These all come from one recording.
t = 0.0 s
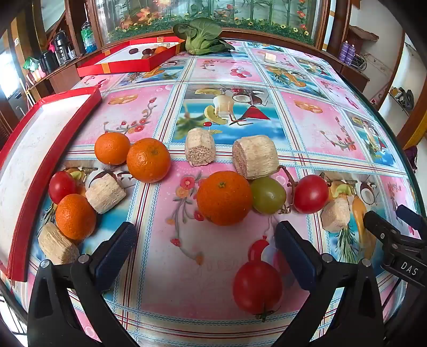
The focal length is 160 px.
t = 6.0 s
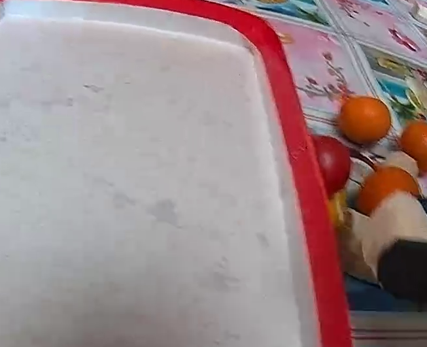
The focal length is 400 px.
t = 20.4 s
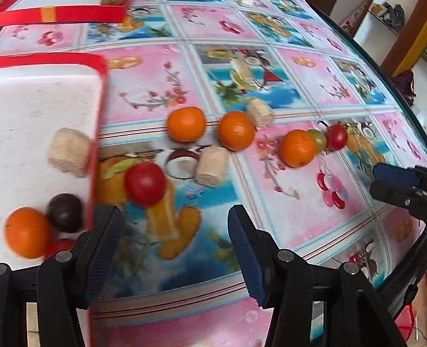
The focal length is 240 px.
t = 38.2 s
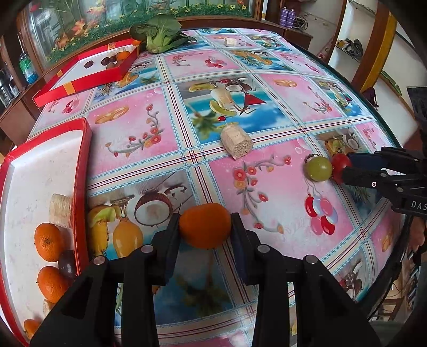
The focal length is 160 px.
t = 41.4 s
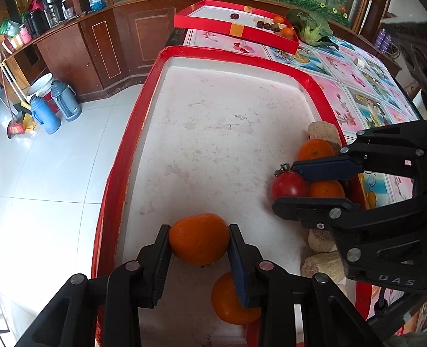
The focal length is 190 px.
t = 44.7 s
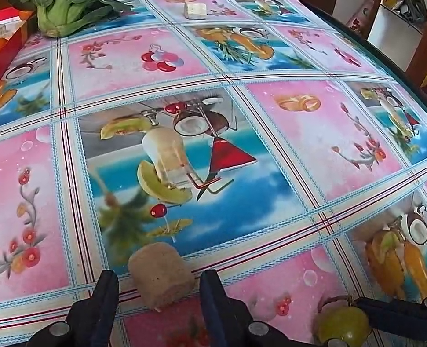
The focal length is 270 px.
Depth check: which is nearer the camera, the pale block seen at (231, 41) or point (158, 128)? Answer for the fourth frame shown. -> Point (158, 128), I think.
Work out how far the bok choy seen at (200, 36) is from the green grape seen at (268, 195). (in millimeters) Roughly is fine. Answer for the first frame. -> 386 mm
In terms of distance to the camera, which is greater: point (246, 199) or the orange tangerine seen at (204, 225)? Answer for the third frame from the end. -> It would be point (246, 199).
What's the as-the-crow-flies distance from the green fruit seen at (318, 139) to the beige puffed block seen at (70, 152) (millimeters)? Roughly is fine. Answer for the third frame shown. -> 225 mm
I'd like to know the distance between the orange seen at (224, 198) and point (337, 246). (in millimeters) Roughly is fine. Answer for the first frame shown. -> Approximately 112 mm.
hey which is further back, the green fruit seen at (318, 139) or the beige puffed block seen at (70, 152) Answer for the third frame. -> The green fruit is more distant.
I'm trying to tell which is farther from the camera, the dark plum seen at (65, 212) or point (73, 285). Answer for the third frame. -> The dark plum seen at (65, 212) sits farther back.
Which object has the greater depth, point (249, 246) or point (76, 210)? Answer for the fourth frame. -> It's point (76, 210).
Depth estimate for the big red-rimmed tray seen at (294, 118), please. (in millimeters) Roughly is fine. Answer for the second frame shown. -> The big red-rimmed tray seen at (294, 118) sits about 218 mm away.
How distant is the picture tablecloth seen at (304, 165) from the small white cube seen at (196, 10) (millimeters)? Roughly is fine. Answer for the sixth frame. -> It's about 265 mm.
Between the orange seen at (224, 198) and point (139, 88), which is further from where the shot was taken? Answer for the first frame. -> Probably point (139, 88).
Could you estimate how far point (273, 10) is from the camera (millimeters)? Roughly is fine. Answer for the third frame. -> Around 447 mm.
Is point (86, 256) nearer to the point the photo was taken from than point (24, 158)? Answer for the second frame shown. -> yes
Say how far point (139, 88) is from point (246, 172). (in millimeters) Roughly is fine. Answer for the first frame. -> roughly 227 mm
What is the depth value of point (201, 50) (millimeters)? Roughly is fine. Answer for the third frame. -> I'd say 283 mm.
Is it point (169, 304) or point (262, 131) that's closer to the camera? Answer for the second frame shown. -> Closer: point (169, 304)
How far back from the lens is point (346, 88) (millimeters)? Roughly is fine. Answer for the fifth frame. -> Approximately 272 mm.
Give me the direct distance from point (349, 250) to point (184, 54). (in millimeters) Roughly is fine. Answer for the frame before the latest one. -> approx 250 mm
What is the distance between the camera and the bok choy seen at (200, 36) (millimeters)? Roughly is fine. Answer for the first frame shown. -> Depth: 284 mm.
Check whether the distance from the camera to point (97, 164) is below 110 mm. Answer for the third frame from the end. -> no
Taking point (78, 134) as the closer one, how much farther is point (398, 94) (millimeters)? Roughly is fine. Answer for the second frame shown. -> My estimate is 131 mm.
